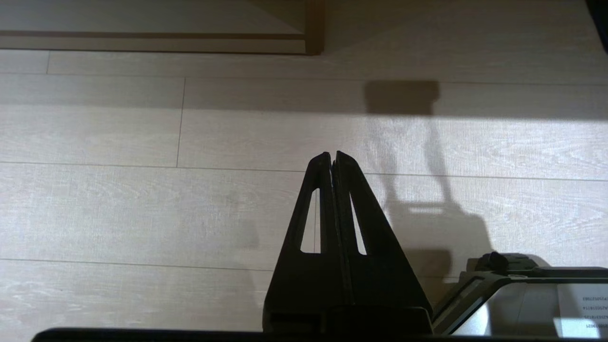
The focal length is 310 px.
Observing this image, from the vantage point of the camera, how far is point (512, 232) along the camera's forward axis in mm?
594

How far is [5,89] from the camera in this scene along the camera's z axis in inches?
25.98

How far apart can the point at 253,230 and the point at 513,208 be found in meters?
0.507

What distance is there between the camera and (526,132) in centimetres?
61.6

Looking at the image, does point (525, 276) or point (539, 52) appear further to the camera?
point (539, 52)

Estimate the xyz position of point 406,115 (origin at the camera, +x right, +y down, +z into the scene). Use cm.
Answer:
(20.3, -11.7, 62.8)

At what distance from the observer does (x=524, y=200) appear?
1.970 feet

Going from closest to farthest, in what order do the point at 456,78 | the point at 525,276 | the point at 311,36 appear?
the point at 525,276, the point at 311,36, the point at 456,78

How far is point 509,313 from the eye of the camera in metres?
0.350

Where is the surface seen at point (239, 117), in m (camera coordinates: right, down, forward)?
(-0.138, -0.115, 0.639)

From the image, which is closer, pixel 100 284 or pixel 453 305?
pixel 453 305

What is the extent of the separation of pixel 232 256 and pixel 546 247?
23.73 inches

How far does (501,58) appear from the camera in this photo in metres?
0.634

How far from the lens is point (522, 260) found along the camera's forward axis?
495mm

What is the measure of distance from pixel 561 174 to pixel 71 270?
0.990 meters

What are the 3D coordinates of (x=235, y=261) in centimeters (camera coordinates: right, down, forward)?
(-13.8, 17.1, 60.4)

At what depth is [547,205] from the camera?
598mm

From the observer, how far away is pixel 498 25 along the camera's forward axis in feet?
2.109

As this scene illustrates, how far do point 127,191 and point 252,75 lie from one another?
1.154 feet

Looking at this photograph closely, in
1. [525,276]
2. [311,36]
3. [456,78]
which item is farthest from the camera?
[456,78]

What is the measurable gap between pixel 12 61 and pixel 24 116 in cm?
12.8

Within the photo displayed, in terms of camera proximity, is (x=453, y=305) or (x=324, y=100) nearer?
(x=453, y=305)
